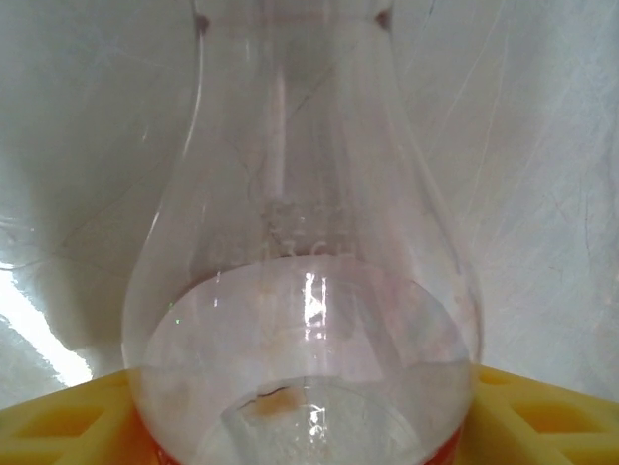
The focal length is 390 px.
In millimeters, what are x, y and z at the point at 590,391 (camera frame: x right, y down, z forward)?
(161, 91, 224)

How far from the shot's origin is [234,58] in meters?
0.08

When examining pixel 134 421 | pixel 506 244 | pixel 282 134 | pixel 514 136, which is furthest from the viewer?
pixel 506 244

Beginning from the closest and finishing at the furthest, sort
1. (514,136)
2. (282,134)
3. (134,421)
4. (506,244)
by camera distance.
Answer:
(134,421)
(282,134)
(514,136)
(506,244)

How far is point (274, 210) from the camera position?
9.6 cm

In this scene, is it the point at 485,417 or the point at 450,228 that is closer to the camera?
the point at 485,417

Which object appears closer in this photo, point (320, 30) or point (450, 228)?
point (320, 30)

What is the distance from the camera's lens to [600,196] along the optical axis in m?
0.15

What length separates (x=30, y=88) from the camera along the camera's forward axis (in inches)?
2.65

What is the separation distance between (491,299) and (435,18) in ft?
0.33

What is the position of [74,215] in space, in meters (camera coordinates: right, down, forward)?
(-0.048, -0.003, 0.079)

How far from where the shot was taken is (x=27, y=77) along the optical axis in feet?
0.22

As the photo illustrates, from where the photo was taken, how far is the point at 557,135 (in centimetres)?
12.4

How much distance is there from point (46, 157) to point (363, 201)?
73 mm

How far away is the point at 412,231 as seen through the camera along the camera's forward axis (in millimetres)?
118

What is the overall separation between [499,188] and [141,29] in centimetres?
10.8

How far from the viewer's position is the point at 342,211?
0.10 meters

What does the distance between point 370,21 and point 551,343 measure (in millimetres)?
169

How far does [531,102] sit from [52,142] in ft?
0.40

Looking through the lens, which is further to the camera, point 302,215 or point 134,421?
point 302,215

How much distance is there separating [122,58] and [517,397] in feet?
0.31

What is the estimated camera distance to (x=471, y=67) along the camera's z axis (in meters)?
0.10

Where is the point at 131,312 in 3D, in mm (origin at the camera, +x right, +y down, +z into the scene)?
(-43, 19, 93)
